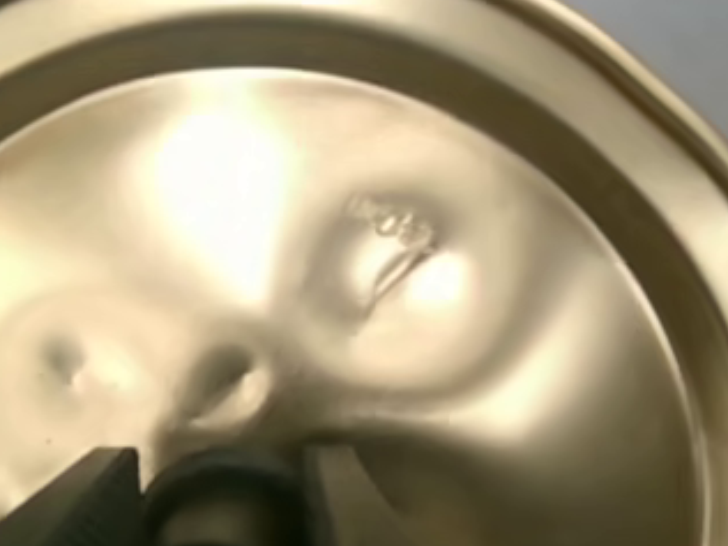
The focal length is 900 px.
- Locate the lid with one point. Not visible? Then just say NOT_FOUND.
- (233, 171)
